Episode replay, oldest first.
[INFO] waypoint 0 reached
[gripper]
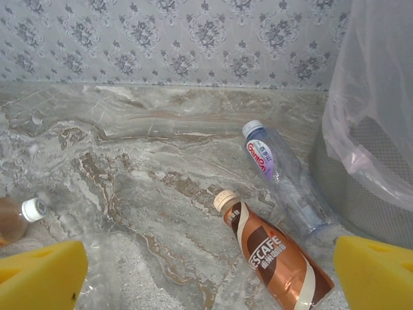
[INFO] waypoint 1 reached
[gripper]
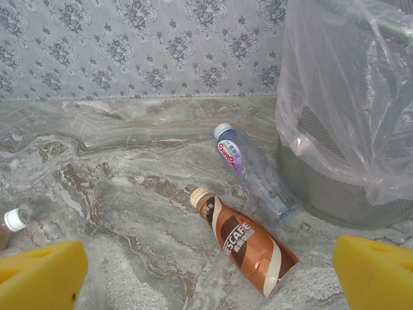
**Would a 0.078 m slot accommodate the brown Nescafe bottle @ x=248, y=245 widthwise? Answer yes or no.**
yes

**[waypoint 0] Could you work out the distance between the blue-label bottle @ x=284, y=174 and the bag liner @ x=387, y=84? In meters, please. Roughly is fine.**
That's roughly 0.18 m.

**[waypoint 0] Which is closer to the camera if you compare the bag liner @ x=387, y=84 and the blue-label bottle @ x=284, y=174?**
It looks like the bag liner is nearer.

